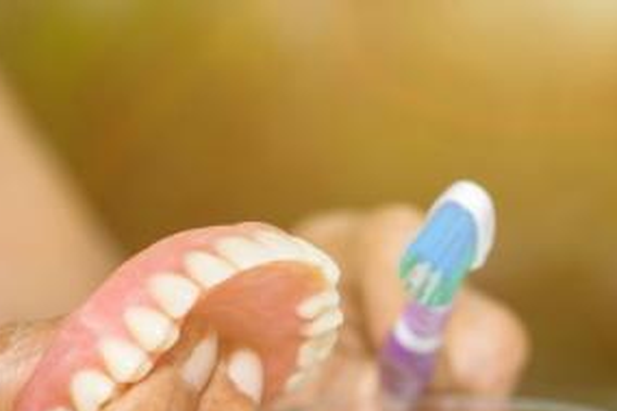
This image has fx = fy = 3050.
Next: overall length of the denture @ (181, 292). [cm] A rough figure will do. approximately 6 centimetres
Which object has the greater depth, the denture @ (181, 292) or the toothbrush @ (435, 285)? the toothbrush
